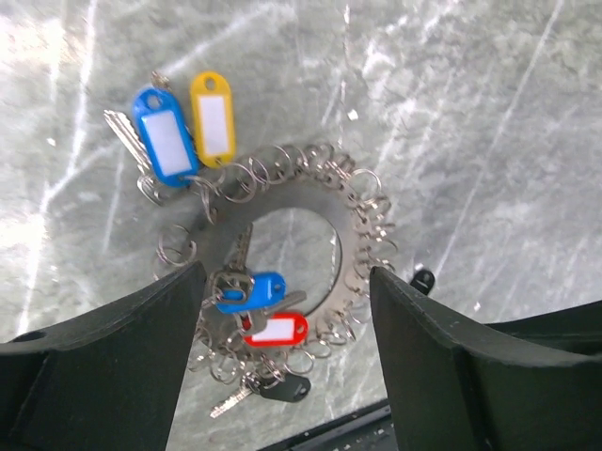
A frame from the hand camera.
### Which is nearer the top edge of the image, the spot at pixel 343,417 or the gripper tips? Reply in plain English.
The gripper tips are closer to the top edge than the spot at pixel 343,417.

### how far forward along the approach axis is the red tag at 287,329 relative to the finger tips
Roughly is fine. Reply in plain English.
The gripper's remaining advance to be level with the red tag at 287,329 is 1 inch.

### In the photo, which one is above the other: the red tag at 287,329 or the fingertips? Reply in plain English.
In the photo, the fingertips are above the red tag at 287,329.

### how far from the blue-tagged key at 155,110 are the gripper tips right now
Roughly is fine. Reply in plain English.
The separation between the fingertips and the blue-tagged key at 155,110 measures 4 inches.

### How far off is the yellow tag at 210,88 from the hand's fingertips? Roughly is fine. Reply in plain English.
The yellow tag at 210,88 sits 4 inches from the gripper's fingertips.

